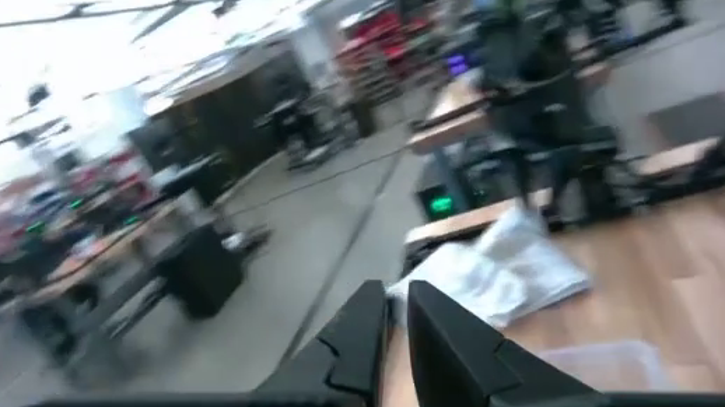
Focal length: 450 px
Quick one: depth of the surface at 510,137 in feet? 1.9
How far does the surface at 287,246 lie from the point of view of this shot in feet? 13.7
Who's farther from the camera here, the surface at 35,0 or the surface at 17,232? surface at 35,0
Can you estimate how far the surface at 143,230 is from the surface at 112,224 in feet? 1.4
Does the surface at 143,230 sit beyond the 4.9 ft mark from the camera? Yes.
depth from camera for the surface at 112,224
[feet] 11.8
